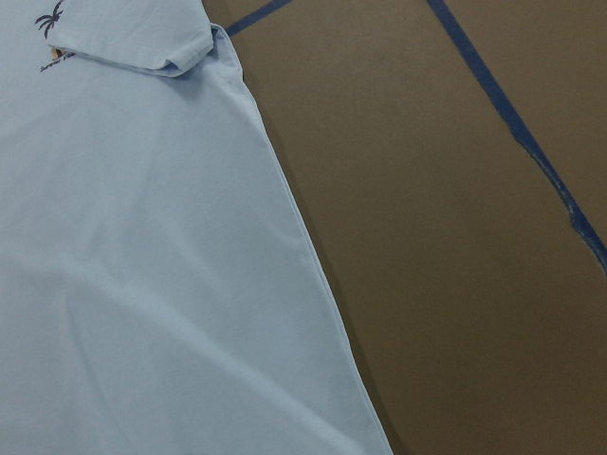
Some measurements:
Depth reading at pixel column 514, row 125? No need to be exact.
Answer:
Pixel column 514, row 125 sits about 28 cm away.
Along the viewing direction, how far away is pixel column 59, row 67? No need to be exact.
Answer:
Around 40 cm.
What's the camera depth reading for pixel column 488, row 81? No need to be exact.
Answer:
It's about 30 cm away.
Distance between pixel column 59, row 67 and pixel column 286, row 133 please
No need to be exact.
Answer:
I get 24 cm.
